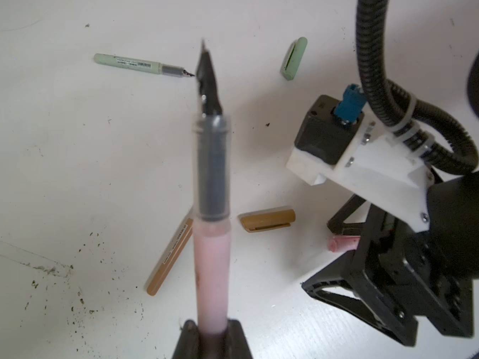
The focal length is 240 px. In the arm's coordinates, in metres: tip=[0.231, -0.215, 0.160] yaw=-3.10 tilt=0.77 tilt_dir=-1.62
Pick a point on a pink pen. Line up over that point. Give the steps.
Pink pen: pixel (210, 251)
Going straight down, the gripper lands at: (213, 332)
Gap right in the image: about -0.003 m
Gap up in the image: about 0.027 m
Image right, in the arm's axes = (cos(yaw), sin(yaw)) = (cos(-3.10), sin(-3.10)) = (-0.999, -0.042)
Image up, in the arm's axes = (-sin(yaw), cos(yaw)) = (0.042, -0.999)
Move = gap right * image right + gap up * image up = -0.003 * (-0.999, -0.042) + 0.027 * (0.042, -0.999) = (0.004, -0.027) m
Target = tip + move = (0.231, -0.215) + (0.004, -0.027) = (0.235, -0.242) m
Distance to move = sqrt(0.004^2 + (-0.027)^2) = 0.027 m
Already lined up (within 0.02 m)? 0.027 >= 0.02, so no
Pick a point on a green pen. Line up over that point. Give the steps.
Green pen: pixel (138, 63)
Going straight down, the gripper lands at: (213, 332)
Gap right in the image: about -0.079 m
Gap up in the image: about 0.250 m
Image right, in the arm's axes = (cos(yaw), sin(yaw)) = (cos(-3.10), sin(-3.10)) = (-0.999, -0.042)
Image up, in the arm's axes = (-sin(yaw), cos(yaw)) = (0.042, -0.999)
Move = gap right * image right + gap up * image up = -0.079 * (-0.999, -0.042) + 0.250 * (0.042, -0.999) = (0.089, -0.246) m
Target = tip + move = (0.231, -0.215) + (0.089, -0.246) = (0.320, -0.461) m
Distance to move = sqrt(0.089^2 + (-0.246)^2) = 0.262 m
Already lined up (within 0.02 m)? 0.262 >= 0.02, so no
